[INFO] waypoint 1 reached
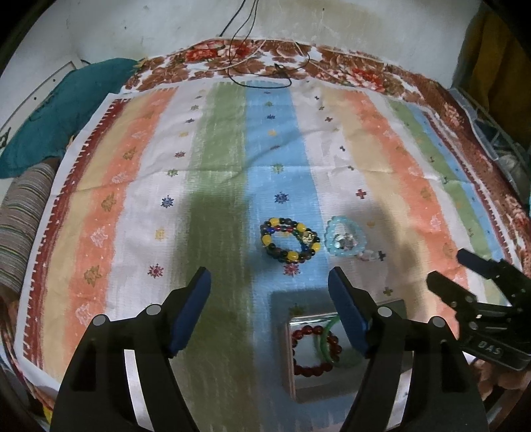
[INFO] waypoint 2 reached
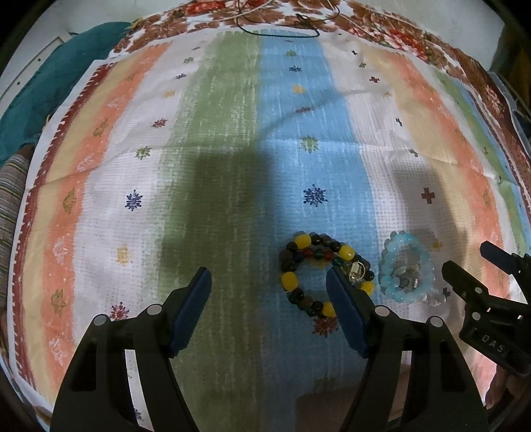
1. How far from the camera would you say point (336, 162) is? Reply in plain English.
Close to 7.8 in.
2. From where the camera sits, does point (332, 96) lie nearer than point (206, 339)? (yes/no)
No.
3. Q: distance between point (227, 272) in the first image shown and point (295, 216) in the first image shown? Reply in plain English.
Straight line: 5.1 in.
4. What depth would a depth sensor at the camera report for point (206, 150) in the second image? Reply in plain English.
About 7.9 in from the camera.
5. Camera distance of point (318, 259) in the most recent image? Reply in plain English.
Point (318, 259) in the most recent image sits about 6.6 in away.
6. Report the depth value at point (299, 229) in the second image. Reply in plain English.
I'd say 6.9 in.
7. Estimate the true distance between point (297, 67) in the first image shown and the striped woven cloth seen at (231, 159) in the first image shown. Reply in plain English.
About 21.0 in, straight-line.
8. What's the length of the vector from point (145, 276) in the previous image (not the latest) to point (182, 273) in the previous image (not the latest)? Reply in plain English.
2.2 in
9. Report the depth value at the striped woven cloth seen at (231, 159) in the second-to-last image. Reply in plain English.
Estimated at 14.0 in.
